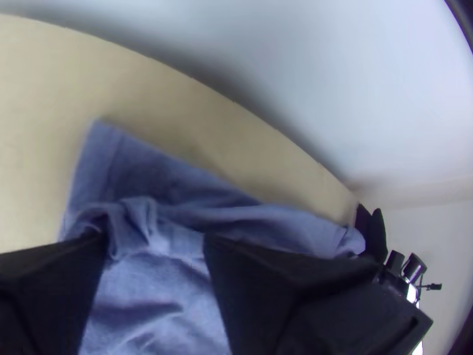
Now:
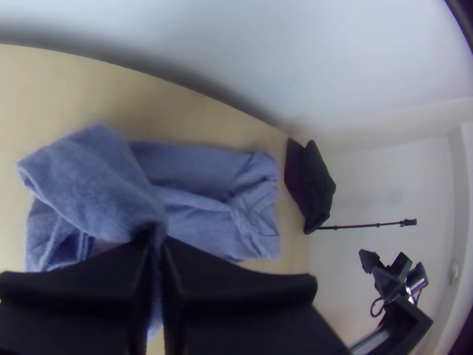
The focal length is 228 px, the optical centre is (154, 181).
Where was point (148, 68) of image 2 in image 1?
[262, 117]
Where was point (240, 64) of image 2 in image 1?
[344, 130]
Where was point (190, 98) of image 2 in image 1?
[314, 169]
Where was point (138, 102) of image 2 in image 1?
[286, 175]
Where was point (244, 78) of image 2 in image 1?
[340, 142]
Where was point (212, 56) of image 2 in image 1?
[326, 119]
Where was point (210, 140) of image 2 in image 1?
[322, 215]
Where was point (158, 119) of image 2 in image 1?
[297, 195]
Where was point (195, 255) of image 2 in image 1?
on the gripper
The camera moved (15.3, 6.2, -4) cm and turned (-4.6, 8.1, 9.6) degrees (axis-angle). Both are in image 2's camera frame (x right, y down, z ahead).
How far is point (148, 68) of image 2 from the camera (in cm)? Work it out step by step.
Same point in image 1: (262, 117)
Lens distortion: too large to triangulate
Depth: about 48.1 cm
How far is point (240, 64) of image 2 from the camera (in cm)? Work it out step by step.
Same point in image 1: (344, 130)
Lens distortion: too large to triangulate
Depth: about 46.9 cm
